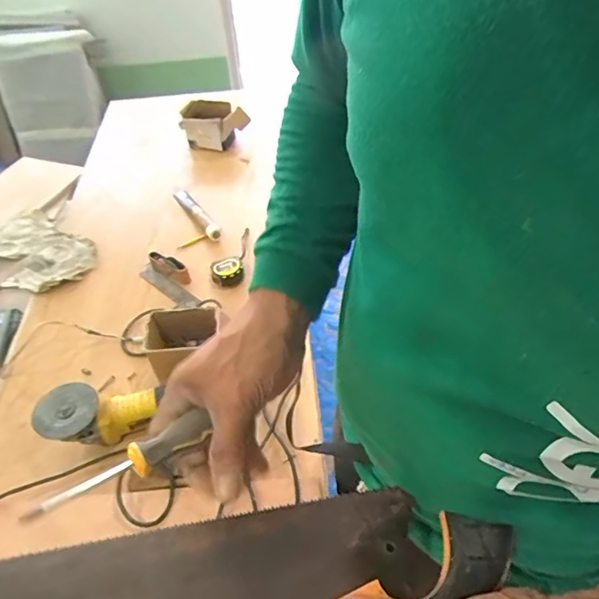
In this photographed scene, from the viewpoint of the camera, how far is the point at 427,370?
10.66 inches

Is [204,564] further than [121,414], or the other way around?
[121,414]

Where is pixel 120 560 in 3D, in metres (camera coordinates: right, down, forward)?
(-0.123, 0.179, 0.328)

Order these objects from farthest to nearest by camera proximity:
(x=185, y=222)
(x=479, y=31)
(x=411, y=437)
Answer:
(x=185, y=222) → (x=411, y=437) → (x=479, y=31)

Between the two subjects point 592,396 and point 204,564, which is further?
point 204,564

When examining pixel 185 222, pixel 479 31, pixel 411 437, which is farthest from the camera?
pixel 185 222

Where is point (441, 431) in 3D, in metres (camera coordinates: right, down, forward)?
(0.084, 0.078, 0.283)

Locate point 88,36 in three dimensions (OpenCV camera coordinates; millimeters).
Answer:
(-863, -1077, 1927)

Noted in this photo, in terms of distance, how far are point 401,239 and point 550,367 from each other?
0.310ft

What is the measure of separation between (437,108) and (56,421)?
73.9 centimetres

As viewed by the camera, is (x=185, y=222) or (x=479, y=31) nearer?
(x=479, y=31)

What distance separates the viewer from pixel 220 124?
1362 millimetres

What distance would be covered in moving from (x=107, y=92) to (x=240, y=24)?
672 millimetres

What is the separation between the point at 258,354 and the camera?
341 mm

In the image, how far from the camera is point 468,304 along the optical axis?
225 mm

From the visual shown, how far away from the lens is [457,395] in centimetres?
26.0

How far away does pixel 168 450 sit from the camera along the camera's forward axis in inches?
13.34

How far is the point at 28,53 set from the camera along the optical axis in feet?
5.33

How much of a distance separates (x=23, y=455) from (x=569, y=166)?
0.91 metres

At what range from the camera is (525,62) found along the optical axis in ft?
0.52

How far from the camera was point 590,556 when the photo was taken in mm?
343

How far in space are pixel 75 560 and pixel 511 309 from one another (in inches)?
12.81

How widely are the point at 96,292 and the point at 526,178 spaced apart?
101.8 cm
